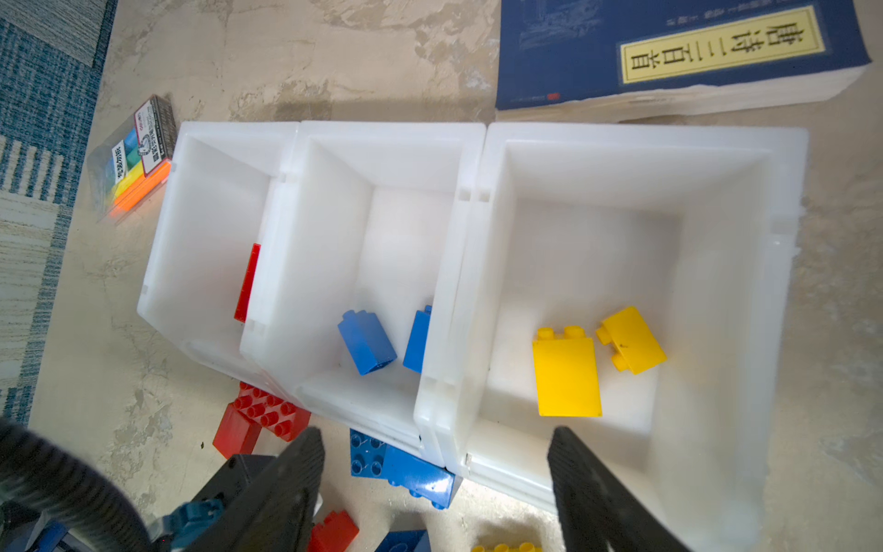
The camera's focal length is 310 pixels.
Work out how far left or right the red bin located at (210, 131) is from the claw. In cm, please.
16 cm to the left, roughly.

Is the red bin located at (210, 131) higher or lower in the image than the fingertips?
In the image, the red bin located at (210, 131) appears higher than the fingertips.

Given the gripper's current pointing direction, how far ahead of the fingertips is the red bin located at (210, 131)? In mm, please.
186 mm or so.

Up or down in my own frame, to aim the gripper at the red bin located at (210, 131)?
Go up.

